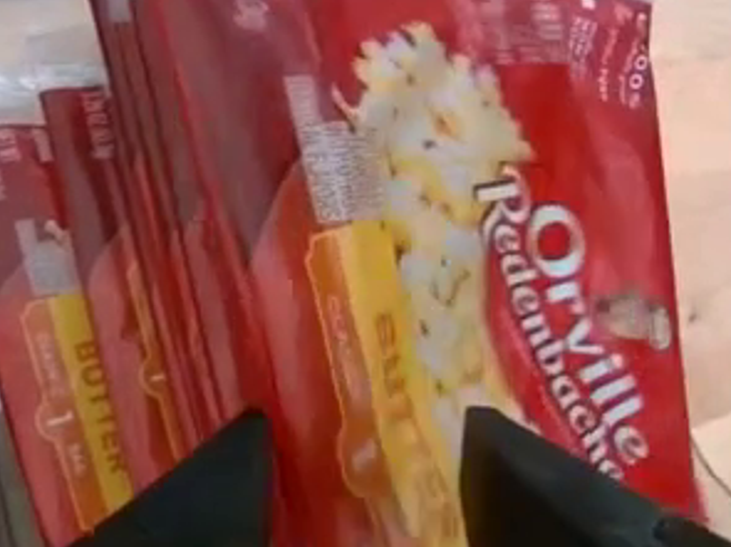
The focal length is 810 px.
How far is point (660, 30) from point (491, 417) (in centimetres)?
28.9

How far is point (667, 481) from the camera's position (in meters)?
0.16

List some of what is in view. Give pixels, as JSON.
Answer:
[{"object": "topmost bag", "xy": [491, 186]}]

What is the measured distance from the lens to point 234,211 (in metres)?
0.13

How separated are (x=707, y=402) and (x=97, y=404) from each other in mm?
230

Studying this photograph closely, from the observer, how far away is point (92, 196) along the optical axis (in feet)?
0.68

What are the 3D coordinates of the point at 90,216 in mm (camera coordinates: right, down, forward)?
(-73, -15, 207)

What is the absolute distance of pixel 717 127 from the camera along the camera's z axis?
34.7 centimetres

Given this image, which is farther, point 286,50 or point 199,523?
point 286,50

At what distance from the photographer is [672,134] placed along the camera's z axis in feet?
1.10

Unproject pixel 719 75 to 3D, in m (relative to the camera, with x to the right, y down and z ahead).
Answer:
(0.147, -0.082, 0.353)

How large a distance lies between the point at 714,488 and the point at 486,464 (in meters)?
0.25

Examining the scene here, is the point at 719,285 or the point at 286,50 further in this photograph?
the point at 719,285

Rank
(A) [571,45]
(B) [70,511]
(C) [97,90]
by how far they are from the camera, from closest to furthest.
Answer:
(A) [571,45] → (B) [70,511] → (C) [97,90]

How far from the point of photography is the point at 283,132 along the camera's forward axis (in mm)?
135

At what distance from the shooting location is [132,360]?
0.664ft

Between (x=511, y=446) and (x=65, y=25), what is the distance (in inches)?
7.94

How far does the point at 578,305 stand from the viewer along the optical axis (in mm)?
157
